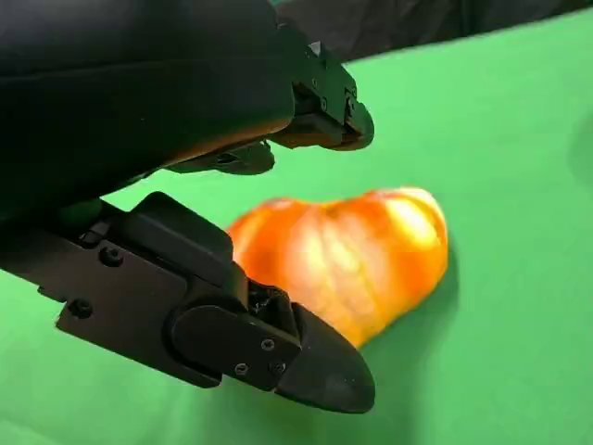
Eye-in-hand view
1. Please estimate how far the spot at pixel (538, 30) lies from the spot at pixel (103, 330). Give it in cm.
Best guess: 49.7 centimeters.
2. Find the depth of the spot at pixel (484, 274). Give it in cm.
The depth is 16.2 centimeters.
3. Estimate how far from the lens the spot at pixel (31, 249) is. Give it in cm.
About 7.2 centimeters.
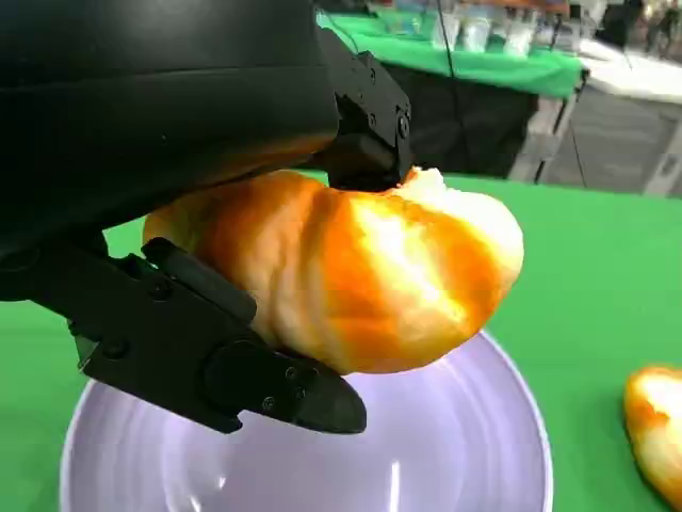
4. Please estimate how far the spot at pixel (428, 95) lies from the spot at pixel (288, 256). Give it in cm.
Best guess: 84.0 centimeters.
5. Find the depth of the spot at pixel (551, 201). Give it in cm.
The depth is 45.8 centimeters.
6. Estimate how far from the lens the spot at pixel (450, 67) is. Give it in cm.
About 82.5 centimeters.
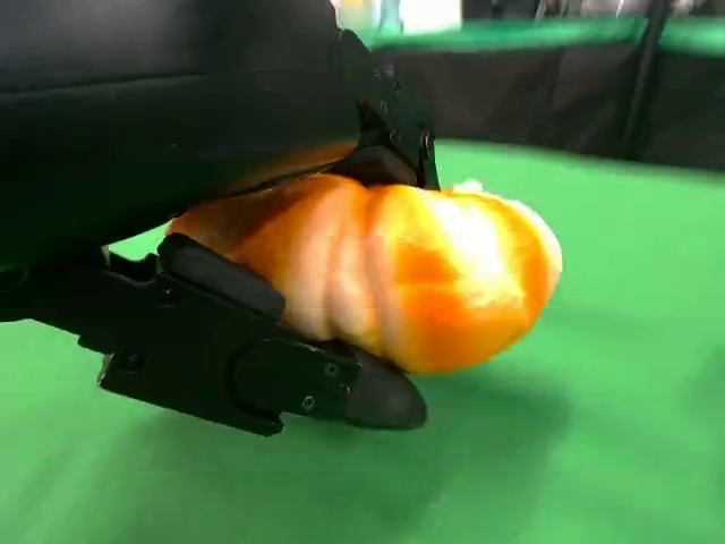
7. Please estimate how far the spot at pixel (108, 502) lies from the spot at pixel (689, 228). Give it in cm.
Best guess: 34.8 centimeters.
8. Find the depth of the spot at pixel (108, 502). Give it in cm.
The depth is 13.8 centimeters.
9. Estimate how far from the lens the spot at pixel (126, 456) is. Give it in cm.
About 15.4 centimeters.
